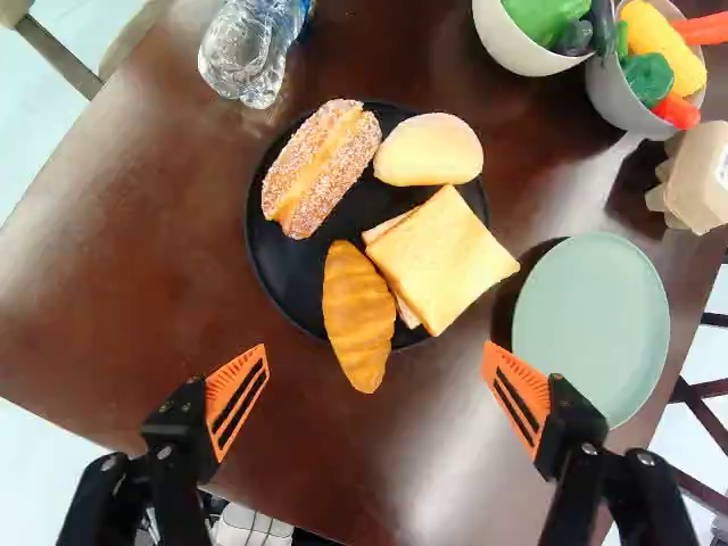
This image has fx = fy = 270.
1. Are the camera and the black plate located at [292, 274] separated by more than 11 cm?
yep
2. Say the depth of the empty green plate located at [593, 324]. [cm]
34.7 cm
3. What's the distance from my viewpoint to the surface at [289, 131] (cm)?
26.0 cm
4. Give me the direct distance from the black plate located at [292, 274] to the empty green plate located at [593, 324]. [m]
0.377 m
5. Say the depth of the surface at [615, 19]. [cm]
28.2 cm
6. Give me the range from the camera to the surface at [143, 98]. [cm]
24.0 cm
